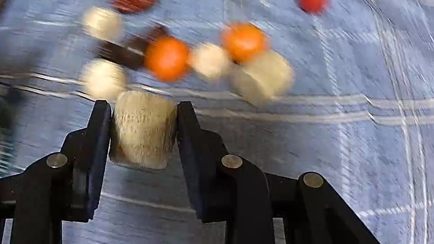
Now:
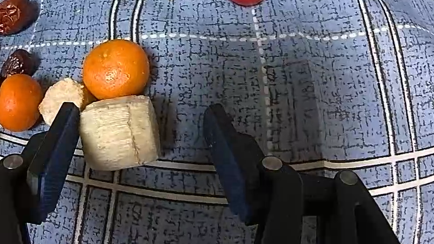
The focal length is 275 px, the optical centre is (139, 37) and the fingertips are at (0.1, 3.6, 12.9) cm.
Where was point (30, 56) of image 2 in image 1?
[166, 30]
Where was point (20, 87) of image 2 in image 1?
[181, 45]
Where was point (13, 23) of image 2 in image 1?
[143, 4]
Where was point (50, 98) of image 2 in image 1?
[198, 57]
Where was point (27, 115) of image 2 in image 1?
[184, 67]
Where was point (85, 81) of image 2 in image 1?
[229, 45]
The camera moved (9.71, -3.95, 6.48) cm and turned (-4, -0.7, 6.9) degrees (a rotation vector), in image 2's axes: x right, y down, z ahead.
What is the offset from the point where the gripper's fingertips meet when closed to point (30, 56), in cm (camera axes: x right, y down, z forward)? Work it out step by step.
Same point in image 1: (166, 30)
Lens distortion: small
Without the rotation = (166, 30) rotated by (4, 0.7, -6.9) degrees = (167, 7)
Parallax in x = 167 - 30 = 137 px
Pixels from centre = 167 - 139 = 28 px
Depth = (focal length * move right - pixels from centre * move ahead) / parallax = (275 * 9.71 - 28 * 6.48) / 137 = (2670.25 - 181.44) / 137 = 2488.81 / 137 = 18.2 cm
Right of the camera ~ -7.7 cm
Down from the camera ~ 1.3 cm
From the fingertips = (right, down, depth) - fingertips = (-7.7, 1.3, 18.2) - (0.1, 3.6, 12.9) = (-7.8, -2.3, 5.3) cm
Would closing now pinch that exact spot? no
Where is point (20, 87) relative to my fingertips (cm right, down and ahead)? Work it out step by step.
Same point in image 1: (181, 45)
Lens distortion: large, but it has little effect on this depth
Without the rotation = (181, 45) rotated by (4, 0.7, -6.9) degrees = (184, 21)
Parallax in x = 184 - 20 = 164 px
Pixels from centre = 184 - 139 = 45 px
Depth = (focal length * move right - pixels from centre * move ahead) / parallax = (275 * 9.71 - 45 * 6.48) / 164 = (2670.25 - 291.6) / 164 = 2378.65 / 164 = 14.5 cm
Right of the camera ~ -6.8 cm
Down from the camera ~ 2.9 cm
From the fingertips = (right, down, depth) - fingertips = (-6.8, 2.9, 14.5) - (0.1, 3.6, 12.9) = (-6.9, -0.7, 1.6) cm
Would closing now pinch that exact spot? no
